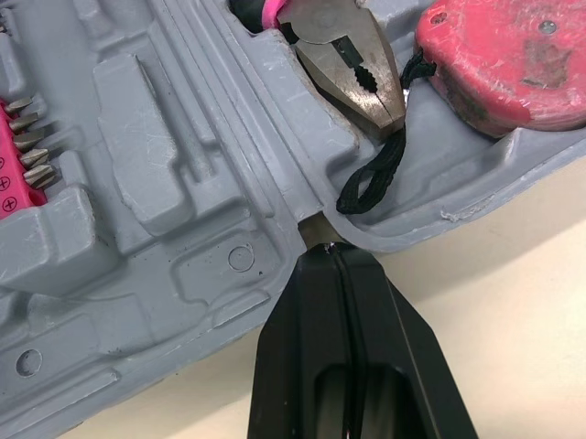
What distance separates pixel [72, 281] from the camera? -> About 10.5 centimetres.
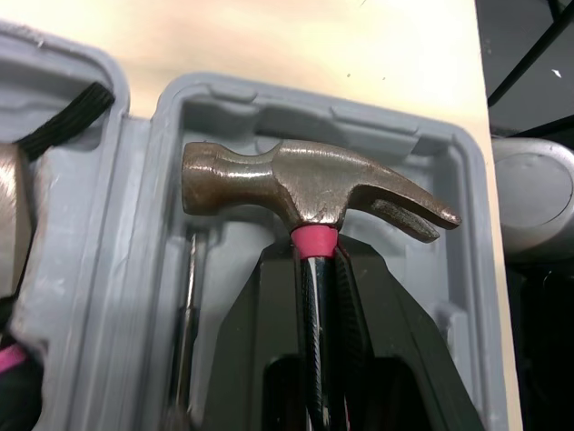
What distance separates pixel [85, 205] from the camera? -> About 10.5 centimetres.
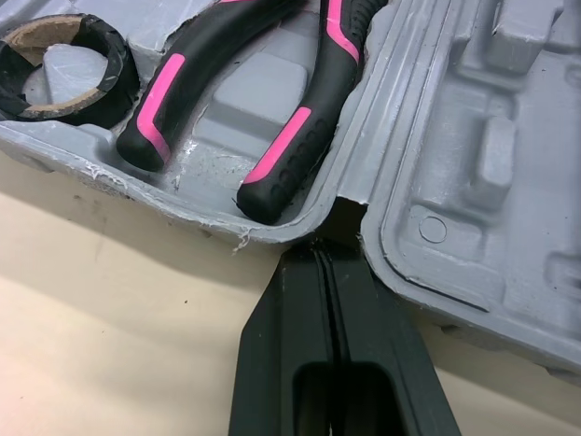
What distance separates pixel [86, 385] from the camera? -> About 9.1 centimetres.
